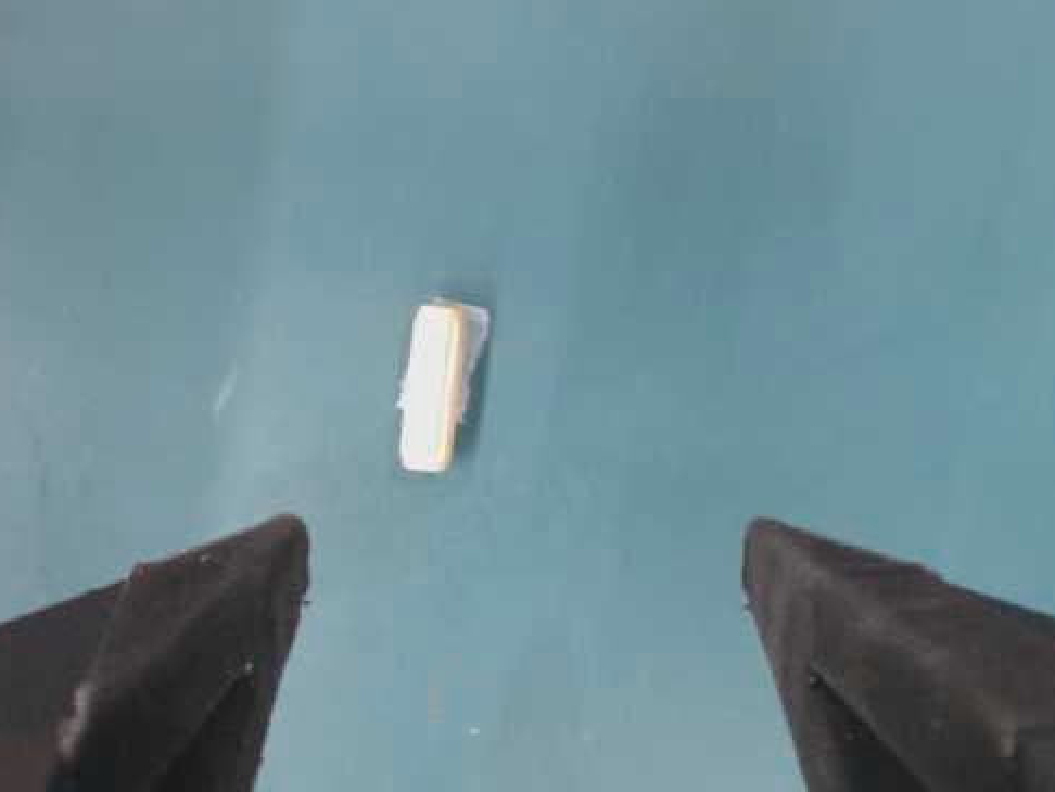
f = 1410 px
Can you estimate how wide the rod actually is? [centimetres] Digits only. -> 1.1
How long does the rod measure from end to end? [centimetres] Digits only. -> 2.6
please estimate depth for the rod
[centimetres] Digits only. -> 20.4
